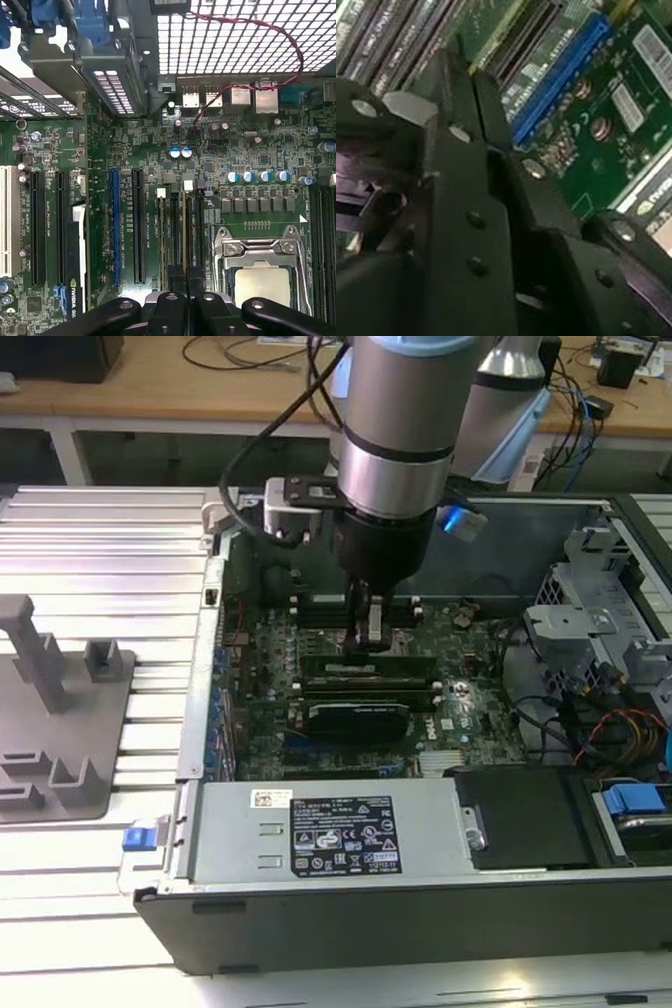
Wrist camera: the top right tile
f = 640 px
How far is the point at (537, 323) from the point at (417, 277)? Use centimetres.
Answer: 2.2 cm
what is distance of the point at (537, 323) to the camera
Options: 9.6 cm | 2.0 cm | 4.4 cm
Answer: 9.6 cm
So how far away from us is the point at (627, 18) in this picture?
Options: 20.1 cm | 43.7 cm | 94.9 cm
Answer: 20.1 cm
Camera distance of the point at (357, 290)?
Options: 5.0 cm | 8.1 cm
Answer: 8.1 cm
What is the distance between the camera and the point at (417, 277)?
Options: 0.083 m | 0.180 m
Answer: 0.083 m
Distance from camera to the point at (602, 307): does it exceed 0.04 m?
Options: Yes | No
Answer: Yes
